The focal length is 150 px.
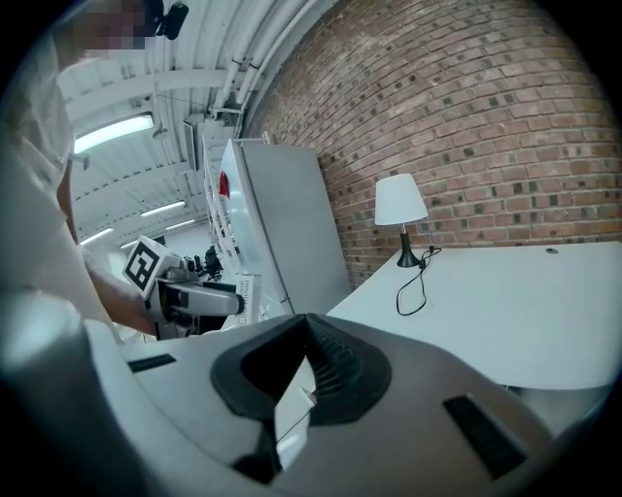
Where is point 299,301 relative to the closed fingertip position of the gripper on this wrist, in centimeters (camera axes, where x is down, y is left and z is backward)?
(26.7, 4.2, -67.4)

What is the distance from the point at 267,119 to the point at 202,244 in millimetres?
4390

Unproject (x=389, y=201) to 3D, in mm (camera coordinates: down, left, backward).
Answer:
(-155, -293, -484)

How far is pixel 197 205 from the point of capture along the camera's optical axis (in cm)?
365.6

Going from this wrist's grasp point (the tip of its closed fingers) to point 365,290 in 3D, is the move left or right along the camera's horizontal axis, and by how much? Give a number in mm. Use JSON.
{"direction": "right", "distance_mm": 210}

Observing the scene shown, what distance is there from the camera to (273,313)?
2.883ft

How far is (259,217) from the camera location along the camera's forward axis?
0.670 metres

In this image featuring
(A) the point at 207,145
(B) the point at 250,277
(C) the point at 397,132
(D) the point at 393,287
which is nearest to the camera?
(B) the point at 250,277

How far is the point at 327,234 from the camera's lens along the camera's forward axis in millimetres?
935

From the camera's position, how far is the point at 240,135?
5.881 ft

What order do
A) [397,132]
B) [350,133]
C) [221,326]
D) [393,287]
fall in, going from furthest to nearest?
[350,133], [397,132], [393,287], [221,326]

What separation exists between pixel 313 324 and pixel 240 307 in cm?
10.4

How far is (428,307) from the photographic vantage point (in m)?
0.302

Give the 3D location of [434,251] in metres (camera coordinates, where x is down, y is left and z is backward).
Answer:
(0.038, -0.592, -0.564)

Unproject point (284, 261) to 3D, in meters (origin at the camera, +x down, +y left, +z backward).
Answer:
(0.091, 0.125, -0.739)

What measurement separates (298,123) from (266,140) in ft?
1.410

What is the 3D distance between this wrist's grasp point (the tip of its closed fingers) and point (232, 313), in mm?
92

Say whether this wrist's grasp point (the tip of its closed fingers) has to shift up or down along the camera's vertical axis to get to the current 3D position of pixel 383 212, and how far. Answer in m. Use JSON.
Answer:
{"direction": "up", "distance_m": 0.173}

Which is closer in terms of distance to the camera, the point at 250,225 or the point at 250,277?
the point at 250,277

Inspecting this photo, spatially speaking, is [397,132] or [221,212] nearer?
[397,132]

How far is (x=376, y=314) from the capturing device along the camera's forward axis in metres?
0.359

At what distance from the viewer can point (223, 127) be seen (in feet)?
4.908

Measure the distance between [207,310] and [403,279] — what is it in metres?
0.570

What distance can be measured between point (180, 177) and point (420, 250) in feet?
13.852

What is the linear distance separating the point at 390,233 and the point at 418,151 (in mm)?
448

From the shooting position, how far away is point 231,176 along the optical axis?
674mm
